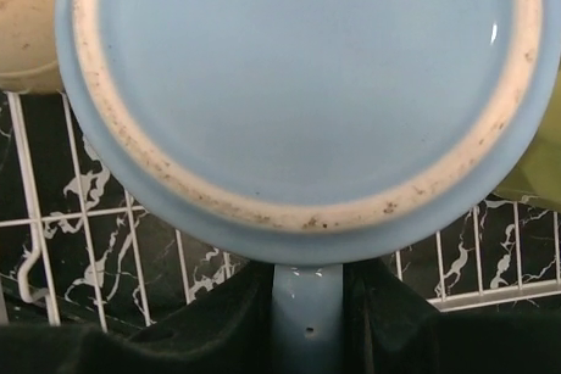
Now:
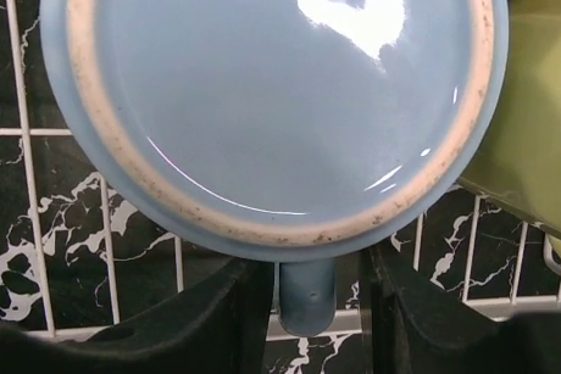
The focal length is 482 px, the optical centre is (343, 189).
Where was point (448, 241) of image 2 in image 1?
[503, 245]
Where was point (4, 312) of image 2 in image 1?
hidden
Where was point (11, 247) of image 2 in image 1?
[196, 278]
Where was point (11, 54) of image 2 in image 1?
hidden
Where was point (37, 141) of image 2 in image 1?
hidden
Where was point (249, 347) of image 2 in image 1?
on the gripper
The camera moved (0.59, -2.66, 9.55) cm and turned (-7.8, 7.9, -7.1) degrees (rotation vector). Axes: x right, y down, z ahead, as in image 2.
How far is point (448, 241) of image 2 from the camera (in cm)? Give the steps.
In image 1: (503, 245)
Lens distortion: small
With the camera's turn undone = (503, 245) rotated by (7.8, -7.9, 7.1) degrees = (427, 193)
Shift in y = 193 - 241 = -48 px
Pixels from centre = 193 - 189 = 4 px
Depth = (focal length * move down - pixels from centre * move ahead) / shift = (482 * (-2.66) - 4 * 9.55) / (-48) = (-1282.12 - 38.2) / (-48) = -1320.32 / (-48) = 27.5 cm
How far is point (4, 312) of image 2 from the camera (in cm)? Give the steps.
In image 1: hidden, so can't triangulate
Depth: about 23.5 cm
